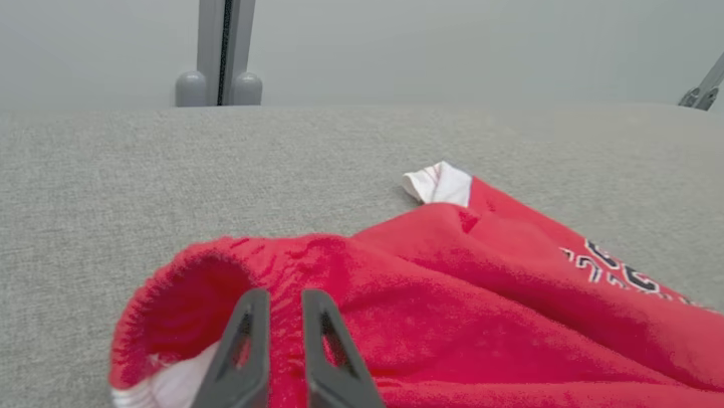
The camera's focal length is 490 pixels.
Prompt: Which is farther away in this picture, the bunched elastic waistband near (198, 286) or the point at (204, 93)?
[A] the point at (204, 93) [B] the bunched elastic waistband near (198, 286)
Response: A

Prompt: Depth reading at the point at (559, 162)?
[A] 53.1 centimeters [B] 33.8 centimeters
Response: B

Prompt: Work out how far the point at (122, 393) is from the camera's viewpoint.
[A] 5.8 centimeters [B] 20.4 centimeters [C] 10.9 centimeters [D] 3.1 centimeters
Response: C

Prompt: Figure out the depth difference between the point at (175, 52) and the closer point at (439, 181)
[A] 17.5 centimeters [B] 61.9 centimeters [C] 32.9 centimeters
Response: C

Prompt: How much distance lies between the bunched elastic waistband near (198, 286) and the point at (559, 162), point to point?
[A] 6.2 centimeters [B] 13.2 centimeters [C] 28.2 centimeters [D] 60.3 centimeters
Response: C

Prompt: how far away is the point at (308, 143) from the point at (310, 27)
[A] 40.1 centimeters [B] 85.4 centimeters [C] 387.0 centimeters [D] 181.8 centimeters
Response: A

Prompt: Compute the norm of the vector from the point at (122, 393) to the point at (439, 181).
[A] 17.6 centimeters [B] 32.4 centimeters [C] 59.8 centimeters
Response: A

